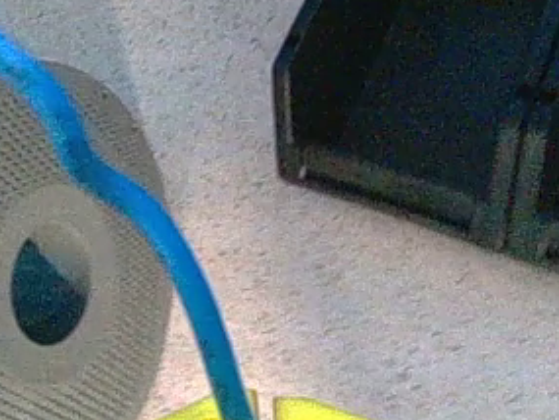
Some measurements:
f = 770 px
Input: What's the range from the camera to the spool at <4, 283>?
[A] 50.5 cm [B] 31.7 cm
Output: [B]
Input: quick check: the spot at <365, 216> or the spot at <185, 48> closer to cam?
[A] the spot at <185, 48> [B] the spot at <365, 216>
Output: [B]
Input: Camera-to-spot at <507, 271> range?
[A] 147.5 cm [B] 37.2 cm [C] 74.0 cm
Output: [B]
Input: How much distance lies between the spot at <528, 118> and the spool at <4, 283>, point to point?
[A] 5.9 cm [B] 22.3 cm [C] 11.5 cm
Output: [B]
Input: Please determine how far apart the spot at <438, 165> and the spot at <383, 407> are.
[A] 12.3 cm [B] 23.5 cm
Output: [A]
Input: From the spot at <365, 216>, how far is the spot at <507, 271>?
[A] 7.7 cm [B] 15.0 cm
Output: [A]
